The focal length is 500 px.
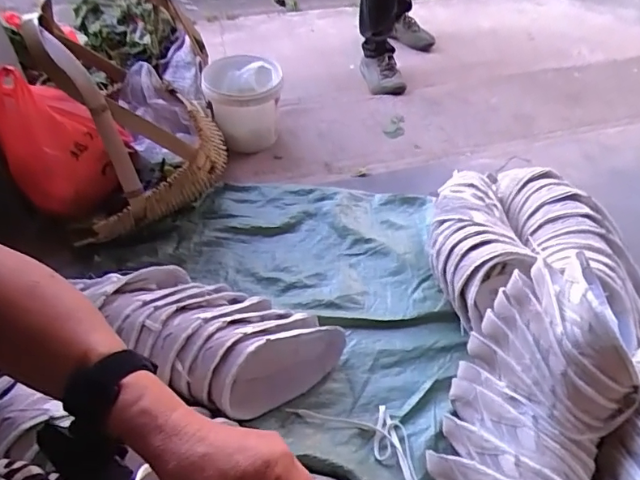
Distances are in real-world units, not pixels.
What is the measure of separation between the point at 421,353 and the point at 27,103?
878 mm

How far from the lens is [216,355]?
773 mm

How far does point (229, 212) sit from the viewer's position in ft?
3.764

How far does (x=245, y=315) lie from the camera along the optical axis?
84.2cm

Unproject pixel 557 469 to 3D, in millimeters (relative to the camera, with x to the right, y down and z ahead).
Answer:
(307, 297, 649)

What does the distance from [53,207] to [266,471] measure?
92.0 centimetres

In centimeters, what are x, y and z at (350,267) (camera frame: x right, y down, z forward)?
(6.5, 5.8, 108.0)

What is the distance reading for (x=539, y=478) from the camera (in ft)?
2.100

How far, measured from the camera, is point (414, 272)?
1.047 metres

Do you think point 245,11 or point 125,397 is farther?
point 245,11

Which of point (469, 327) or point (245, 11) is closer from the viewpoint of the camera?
point (469, 327)

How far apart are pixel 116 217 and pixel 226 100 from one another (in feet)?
1.344

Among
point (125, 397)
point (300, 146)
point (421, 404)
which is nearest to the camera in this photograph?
point (125, 397)

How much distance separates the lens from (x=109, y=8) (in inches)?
52.36

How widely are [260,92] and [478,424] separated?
2.894ft

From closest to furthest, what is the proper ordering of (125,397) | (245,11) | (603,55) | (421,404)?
(125,397) < (421,404) < (603,55) < (245,11)

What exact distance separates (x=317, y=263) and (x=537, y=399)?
1.706ft

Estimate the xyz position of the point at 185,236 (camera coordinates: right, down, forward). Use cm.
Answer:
(-29.1, -0.8, 108.2)

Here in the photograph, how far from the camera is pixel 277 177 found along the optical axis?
1306 mm

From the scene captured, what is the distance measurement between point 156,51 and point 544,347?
1.128 meters

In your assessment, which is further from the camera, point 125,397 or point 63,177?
point 63,177

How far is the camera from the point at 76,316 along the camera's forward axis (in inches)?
14.26

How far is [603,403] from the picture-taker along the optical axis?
2.270 feet
